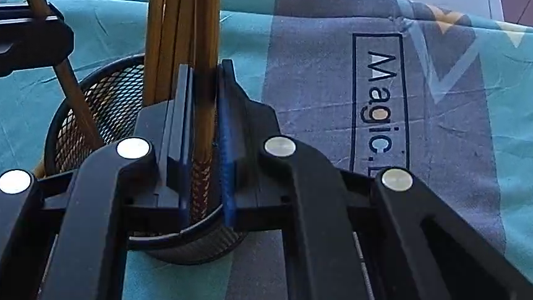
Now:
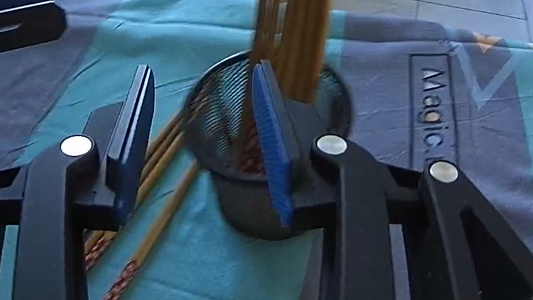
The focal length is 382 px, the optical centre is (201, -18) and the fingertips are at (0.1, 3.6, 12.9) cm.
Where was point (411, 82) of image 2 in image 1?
[355, 69]
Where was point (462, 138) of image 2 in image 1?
[415, 142]
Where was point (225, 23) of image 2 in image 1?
out of view
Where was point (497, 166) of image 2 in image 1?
[455, 175]
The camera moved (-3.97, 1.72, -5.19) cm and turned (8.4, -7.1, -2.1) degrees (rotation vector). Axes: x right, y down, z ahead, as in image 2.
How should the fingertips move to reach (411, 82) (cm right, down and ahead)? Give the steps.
Same point in image 1: (355, 69)
Lens distortion: too large to triangulate
Depth by eye: about 27.0 cm
Right of the camera: about 17.2 cm
Down from the camera: about 8.1 cm
From the fingertips = (right, down, depth) - fingertips = (17.2, 8.1, 27.0) - (0.1, 3.6, 12.9) = (17.1, 4.5, 14.1) cm
Between the fingers? no
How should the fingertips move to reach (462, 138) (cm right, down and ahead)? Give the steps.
Same point in image 1: (415, 142)
Lens distortion: too large to triangulate
Depth by eye: about 21.4 cm
Right of the camera: about 19.3 cm
Down from the camera: about 11.5 cm
From the fingertips = (right, down, depth) - fingertips = (19.3, 11.5, 21.4) - (0.1, 3.6, 12.9) = (19.2, 7.9, 8.5) cm
Between the fingers? no
